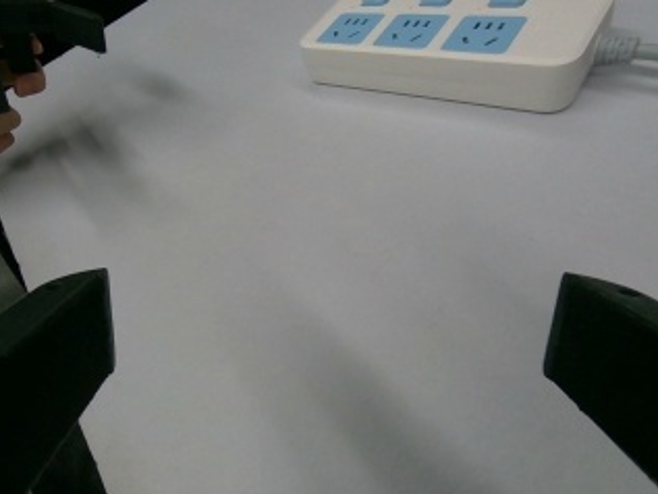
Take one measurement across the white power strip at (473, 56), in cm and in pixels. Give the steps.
Actual size ≈ 16.1 cm
Edge pixels: (304, 56), (592, 56)
Apparent size = 592 - 304 = 288 px
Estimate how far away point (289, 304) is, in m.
0.213
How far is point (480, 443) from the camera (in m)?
0.153
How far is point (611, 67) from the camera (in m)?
0.233
